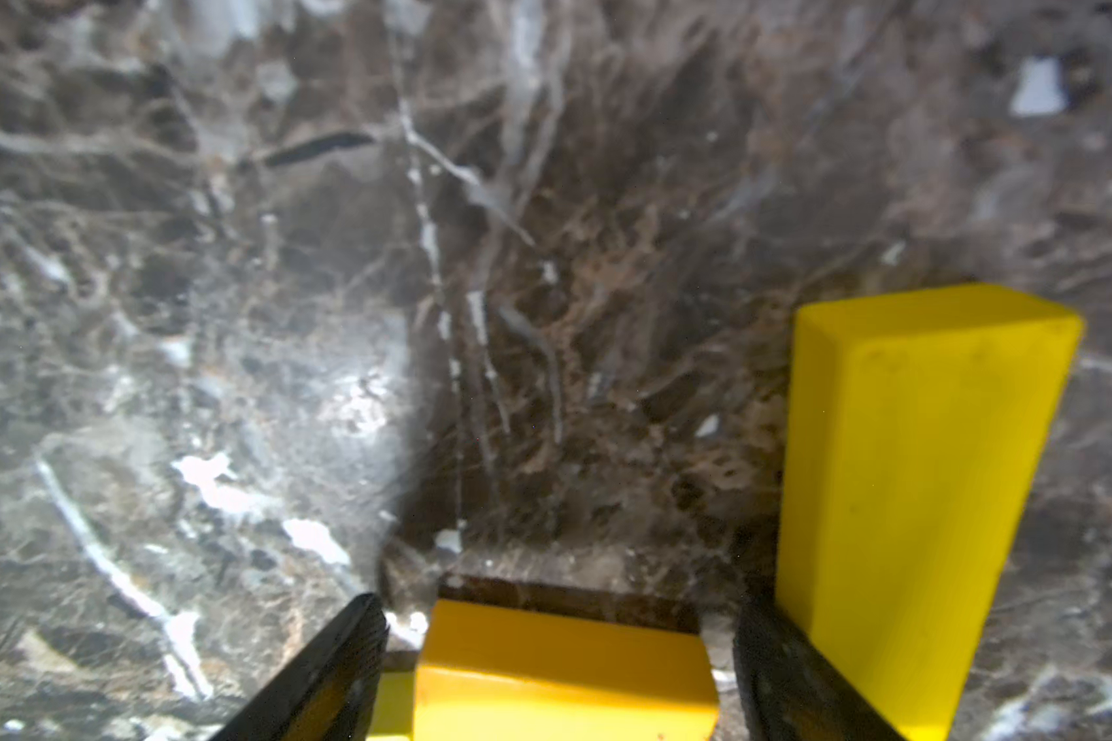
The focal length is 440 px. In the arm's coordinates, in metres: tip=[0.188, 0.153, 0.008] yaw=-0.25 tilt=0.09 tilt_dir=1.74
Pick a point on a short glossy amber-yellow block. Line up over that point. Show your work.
Short glossy amber-yellow block: at (565, 677)
Where the gripper would land: (558, 609)
Error right in the image ≈ 0.003 m
Error up in the image ≈ -0.002 m
Image right, in the arm's axes = (cos(yaw), sin(yaw)) = (cos(-0.25), sin(-0.25)) = (0.969, -0.247)
Image up, in the arm's axes = (-sin(yaw), cos(yaw)) = (0.247, 0.969)
Move = error right × image right + error up × image up = 0.003 × (0.969, -0.247) + (-0.002) × (0.247, 0.969) = (0.002, -0.003) m
New position = tip + move = (0.188, 0.153) + (0.002, -0.003) = (0.190, 0.150) m
Length of the move = √(0.002² + (-0.003)²) = 0.004 m
Lined up already (within 0.02 m)? 0.004 < 0.02, so yes
